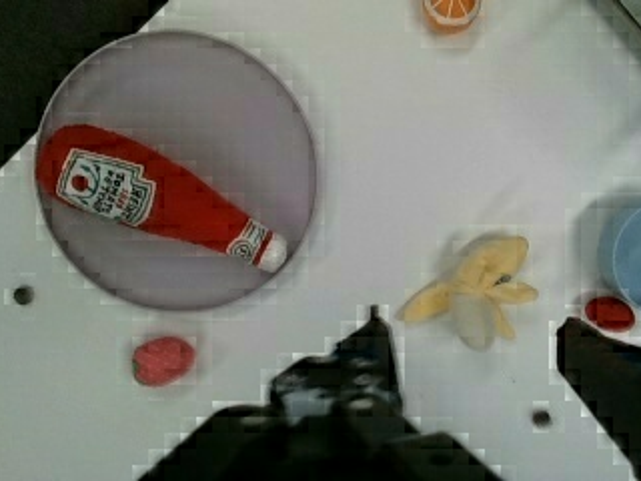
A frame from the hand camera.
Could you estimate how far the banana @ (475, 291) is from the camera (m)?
~0.550 m
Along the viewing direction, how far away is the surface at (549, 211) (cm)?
~55.4 cm
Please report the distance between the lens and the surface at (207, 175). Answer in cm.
~56.7 cm
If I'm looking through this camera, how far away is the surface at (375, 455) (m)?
~0.086 m
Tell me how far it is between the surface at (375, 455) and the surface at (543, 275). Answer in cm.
~50.7 cm
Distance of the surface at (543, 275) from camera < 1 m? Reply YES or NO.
YES
